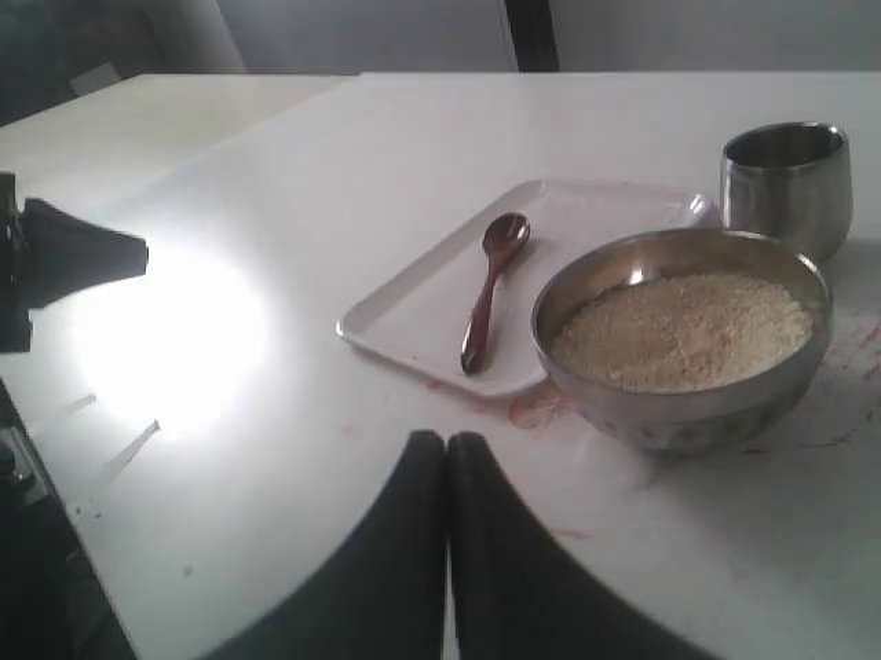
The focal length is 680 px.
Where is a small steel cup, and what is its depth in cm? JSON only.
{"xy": [788, 193], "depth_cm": 40.4}
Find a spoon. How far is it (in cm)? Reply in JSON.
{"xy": [505, 237], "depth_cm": 56.4}
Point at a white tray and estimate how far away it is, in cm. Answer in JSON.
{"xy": [410, 322], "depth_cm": 51.6}
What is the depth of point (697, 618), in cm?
28.1
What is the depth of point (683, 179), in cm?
60.0
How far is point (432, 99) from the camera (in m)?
1.046
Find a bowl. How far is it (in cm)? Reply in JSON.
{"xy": [680, 422], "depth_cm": 29.9}
